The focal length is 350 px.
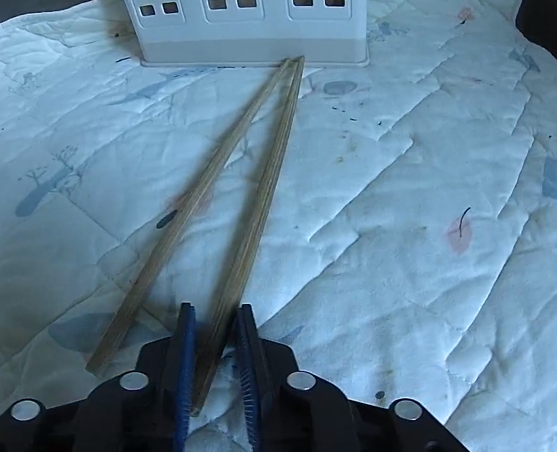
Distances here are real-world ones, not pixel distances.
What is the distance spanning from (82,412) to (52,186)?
0.164 meters

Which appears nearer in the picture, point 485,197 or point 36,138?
point 485,197

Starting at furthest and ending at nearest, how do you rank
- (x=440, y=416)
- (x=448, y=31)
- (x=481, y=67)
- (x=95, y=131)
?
(x=448, y=31) > (x=481, y=67) > (x=95, y=131) > (x=440, y=416)

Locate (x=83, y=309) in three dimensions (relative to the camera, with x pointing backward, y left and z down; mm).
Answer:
(-129, 81, 36)

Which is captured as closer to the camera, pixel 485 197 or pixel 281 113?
pixel 485 197

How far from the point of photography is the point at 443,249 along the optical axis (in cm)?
14.0

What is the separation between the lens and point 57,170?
7.38 inches

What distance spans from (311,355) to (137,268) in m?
0.081

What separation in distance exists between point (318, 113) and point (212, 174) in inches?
3.01

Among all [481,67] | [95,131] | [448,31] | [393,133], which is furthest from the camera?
[448,31]

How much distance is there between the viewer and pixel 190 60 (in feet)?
0.837

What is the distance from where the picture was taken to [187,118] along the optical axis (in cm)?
20.8

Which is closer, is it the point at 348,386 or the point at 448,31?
the point at 348,386

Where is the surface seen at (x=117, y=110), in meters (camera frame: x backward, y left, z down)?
(-0.224, 0.113, -0.085)

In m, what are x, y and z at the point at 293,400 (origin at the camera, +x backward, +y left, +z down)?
(-0.075, -0.005, 0.040)

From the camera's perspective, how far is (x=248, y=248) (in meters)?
0.142

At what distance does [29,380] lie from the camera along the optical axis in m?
0.108

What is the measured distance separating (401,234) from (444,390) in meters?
0.068

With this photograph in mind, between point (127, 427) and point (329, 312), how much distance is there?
0.271 ft

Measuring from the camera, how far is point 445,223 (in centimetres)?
14.7

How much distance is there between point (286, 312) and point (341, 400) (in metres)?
0.056

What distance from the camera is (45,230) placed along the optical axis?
0.157 meters

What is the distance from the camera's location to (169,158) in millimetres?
184
